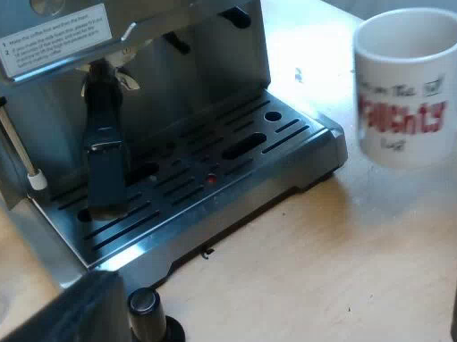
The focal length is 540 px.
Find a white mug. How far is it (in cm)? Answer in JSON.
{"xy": [410, 87], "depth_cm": 36.8}
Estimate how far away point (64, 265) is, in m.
0.45
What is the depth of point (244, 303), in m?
0.48
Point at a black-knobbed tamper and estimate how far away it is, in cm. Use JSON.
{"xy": [150, 329], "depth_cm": 41.0}
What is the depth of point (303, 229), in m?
0.55
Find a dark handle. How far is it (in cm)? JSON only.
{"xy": [101, 159], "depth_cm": 32.9}
